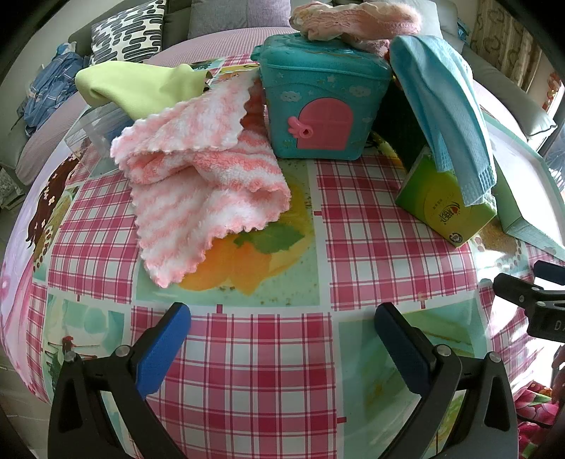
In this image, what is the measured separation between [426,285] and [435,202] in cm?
5.4

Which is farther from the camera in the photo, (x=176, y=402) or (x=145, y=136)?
(x=145, y=136)

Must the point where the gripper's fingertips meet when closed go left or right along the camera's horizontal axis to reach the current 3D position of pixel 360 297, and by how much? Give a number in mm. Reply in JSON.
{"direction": "right", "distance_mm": 45}

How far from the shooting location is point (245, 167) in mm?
117

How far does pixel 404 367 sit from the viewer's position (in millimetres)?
69

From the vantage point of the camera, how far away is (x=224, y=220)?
11.3 centimetres

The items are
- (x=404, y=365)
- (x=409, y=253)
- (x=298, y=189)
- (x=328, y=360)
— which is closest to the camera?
(x=404, y=365)

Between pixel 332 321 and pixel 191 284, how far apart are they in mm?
82

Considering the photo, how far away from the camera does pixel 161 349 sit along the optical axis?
0.240 ft

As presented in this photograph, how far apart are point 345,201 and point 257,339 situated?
0.103m

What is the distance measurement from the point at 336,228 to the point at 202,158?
92mm

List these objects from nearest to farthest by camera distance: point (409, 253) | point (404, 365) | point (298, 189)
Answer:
point (404, 365), point (409, 253), point (298, 189)

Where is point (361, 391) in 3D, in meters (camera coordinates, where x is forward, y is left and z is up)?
(0.089, -0.042, -0.078)

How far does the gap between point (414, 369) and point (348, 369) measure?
4.1cm

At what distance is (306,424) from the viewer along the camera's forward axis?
82mm

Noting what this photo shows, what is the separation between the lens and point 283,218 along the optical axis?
13.6 cm

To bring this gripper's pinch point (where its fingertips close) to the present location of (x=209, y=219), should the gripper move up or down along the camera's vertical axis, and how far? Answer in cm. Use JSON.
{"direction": "up", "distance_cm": 4.7}

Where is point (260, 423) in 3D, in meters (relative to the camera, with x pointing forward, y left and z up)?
(0.082, 0.011, -0.091)

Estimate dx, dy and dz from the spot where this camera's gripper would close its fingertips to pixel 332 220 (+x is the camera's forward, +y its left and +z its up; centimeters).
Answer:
(0.5, -3.3, 4.9)

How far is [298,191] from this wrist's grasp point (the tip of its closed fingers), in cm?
7.3

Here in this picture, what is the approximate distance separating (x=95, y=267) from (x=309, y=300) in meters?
0.155

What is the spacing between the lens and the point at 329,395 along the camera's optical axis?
0.089m

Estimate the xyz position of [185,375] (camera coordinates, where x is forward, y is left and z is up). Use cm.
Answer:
(9.2, 5.1, -7.1)

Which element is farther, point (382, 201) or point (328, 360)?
point (382, 201)

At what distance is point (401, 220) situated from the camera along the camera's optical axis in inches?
5.36

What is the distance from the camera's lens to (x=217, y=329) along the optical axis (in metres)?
0.106

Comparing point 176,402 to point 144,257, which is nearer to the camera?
point 176,402
